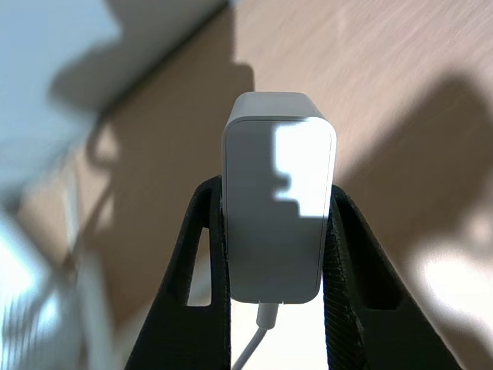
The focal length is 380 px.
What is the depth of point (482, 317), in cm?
26.3
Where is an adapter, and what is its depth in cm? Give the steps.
Position in the image: (279, 196)
Edges: (222, 197), (330, 199)
Size in pixels = sqrt((330 - 222)^2 + (199 - 197)^2) = 108 px
Actual size ≈ 2.9 cm
Depth = focal length * actual size / size in pixels = 380 * 2.9 / 108 = 10.2 cm
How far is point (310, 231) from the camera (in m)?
0.107
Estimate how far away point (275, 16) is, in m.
0.296
